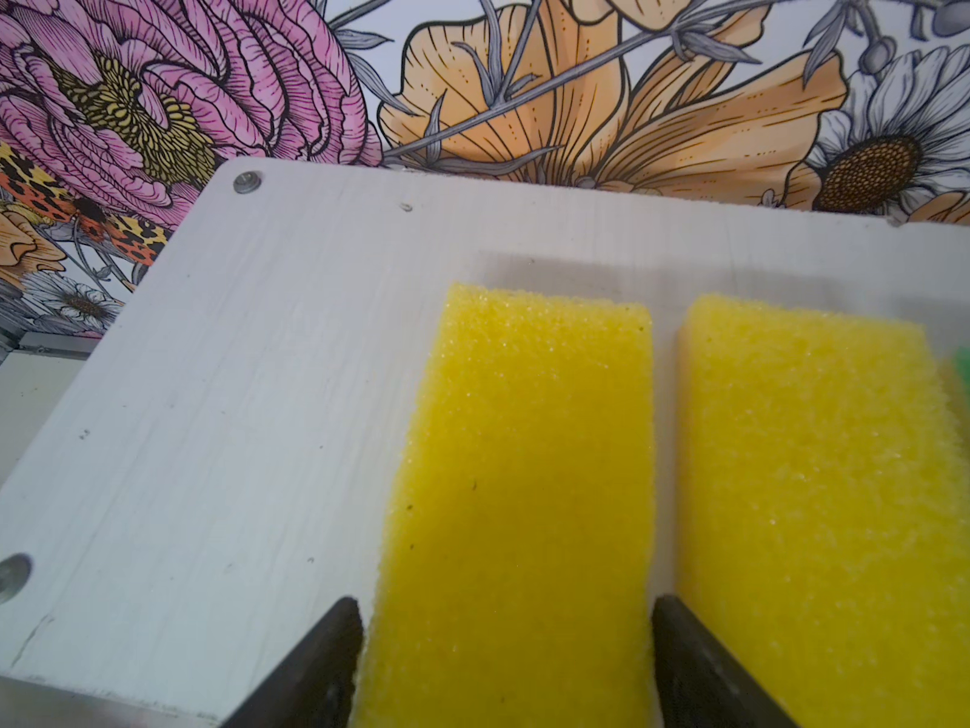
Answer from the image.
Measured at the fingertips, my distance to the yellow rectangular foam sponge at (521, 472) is 3.1 centimeters.
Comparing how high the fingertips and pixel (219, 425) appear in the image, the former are lower.
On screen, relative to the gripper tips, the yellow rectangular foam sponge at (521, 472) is higher.
